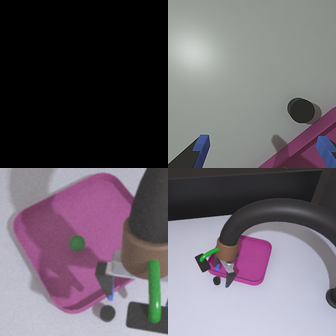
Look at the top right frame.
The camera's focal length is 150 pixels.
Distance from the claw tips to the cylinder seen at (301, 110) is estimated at 8.4 centimetres.
